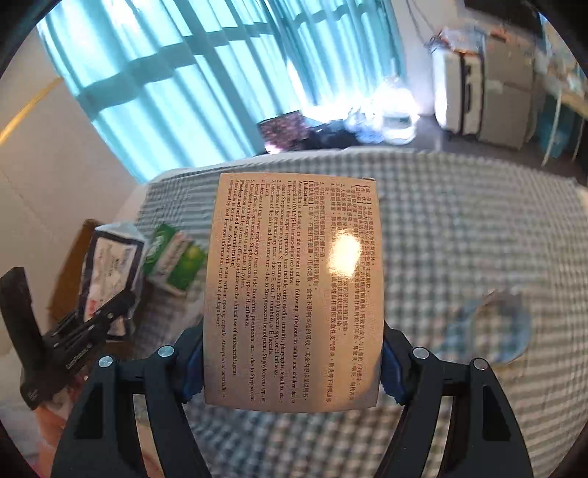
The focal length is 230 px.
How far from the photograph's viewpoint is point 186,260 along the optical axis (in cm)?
32.7

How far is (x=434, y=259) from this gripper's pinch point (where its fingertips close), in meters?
0.194

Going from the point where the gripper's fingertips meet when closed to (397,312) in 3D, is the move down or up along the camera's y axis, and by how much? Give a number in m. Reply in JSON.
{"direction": "down", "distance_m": 0.037}

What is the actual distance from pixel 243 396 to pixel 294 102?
3.744 feet

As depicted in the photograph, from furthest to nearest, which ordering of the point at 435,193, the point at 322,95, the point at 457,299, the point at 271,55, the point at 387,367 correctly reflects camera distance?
the point at 322,95 > the point at 271,55 > the point at 435,193 > the point at 457,299 > the point at 387,367

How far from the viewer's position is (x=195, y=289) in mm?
325

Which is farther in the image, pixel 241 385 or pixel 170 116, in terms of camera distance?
pixel 170 116

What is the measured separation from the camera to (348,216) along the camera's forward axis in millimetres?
95

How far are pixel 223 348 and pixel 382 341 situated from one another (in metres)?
0.066

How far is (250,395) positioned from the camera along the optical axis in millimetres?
77

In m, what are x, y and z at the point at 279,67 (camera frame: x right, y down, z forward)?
(-0.056, -0.789, 0.791)

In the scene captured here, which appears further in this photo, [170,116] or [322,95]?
[322,95]

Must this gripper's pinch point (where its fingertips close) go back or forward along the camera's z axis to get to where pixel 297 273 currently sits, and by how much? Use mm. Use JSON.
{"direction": "back", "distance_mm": 40}

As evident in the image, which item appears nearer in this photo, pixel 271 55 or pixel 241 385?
pixel 241 385

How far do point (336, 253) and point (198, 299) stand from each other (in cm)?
28.4

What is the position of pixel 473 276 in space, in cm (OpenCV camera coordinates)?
(20.9, 3.8, 19.6)

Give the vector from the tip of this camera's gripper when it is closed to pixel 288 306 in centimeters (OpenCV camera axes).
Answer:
(-0.2, -1.2, -4.3)

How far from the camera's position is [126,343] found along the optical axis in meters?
0.300

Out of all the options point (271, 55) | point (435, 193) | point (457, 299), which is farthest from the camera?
point (271, 55)

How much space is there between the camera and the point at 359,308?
0.283 feet

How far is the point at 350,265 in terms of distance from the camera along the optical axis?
90mm

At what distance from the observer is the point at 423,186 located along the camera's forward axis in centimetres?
28.6

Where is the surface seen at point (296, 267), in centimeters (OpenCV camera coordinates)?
(0.2, 1.0, 9.0)

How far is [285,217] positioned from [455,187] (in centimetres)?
30.5

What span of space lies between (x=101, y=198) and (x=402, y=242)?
779 mm

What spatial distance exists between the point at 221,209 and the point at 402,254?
0.736ft

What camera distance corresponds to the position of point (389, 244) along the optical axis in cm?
26.0
